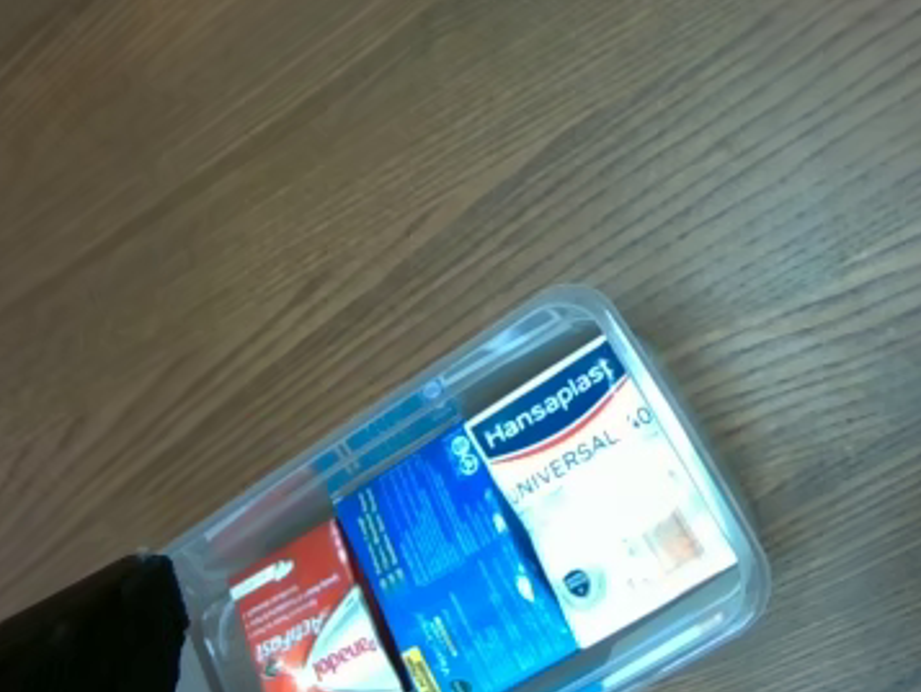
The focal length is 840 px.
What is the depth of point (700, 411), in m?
0.379
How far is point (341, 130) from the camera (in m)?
0.458
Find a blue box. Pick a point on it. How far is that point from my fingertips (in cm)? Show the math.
Where the fingertips would meet: at (566, 604), depth ≈ 9.5 cm
Blue box: at (439, 546), depth ≈ 37.3 cm
Ahead = object depth - fingertip depth = 37.3 - 9.5 = 27.8 cm
Right of the fingertips ≈ -5.7 cm
Down from the fingertips ≈ 7.6 cm
Distance = √(ahead² + right² + down²) = √(27.8² + (-5.7)² + 7.6²) = 29.4 cm
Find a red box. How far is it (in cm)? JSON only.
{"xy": [331, 685], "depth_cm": 38.6}
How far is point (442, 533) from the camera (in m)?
0.374
